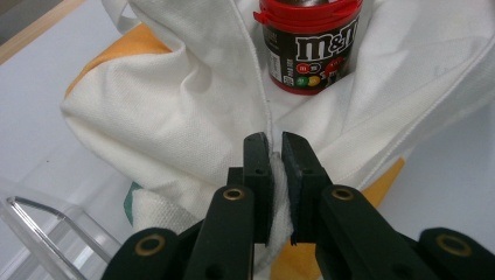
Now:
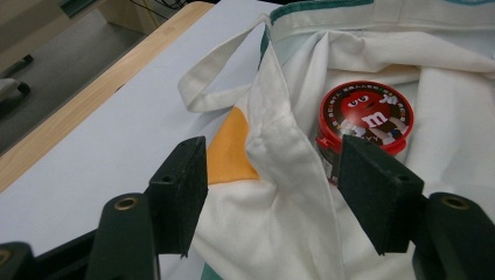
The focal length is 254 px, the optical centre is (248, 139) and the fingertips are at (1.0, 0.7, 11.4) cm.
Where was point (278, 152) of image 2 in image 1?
out of view
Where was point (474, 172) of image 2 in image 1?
[438, 28]
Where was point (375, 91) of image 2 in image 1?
out of view
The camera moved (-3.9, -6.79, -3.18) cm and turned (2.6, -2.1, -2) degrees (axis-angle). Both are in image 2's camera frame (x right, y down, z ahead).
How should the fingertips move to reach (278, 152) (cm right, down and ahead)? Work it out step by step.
In image 1: out of view, so can't triangulate
Depth by eye ≈ 13.8 cm
Right of the camera = (x - centre x) × depth / focal length = (278 - 248) × 13.8 / 254 = 1.6 cm
Down from the camera = (y - centre y) × depth / focal length = (152 - 139) × 13.8 / 254 = 0.7 cm
From the fingertips = (right, down, depth) - fingertips = (1.6, 0.7, 13.8) - (1.0, 0.7, 11.4) = (0.6, 0.0, 2.4) cm
Would closing now pinch that exact spot? no
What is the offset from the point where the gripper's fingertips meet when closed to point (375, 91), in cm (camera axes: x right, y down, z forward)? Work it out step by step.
In image 1: out of view, so can't triangulate
Depth by eye ≈ 19.0 cm
Right of the camera = (x - centre x) × depth / focal length = (375 - 248) × 19.0 / 254 = 9.5 cm
Down from the camera = (y - centre y) × depth / focal length = (91 - 139) × 19.0 / 254 = -3.6 cm
From the fingertips = (right, down, depth) - fingertips = (9.5, -3.6, 19.0) - (1.0, 0.7, 11.4) = (8.5, -4.3, 7.6) cm
Would closing now pinch that exact spot? no
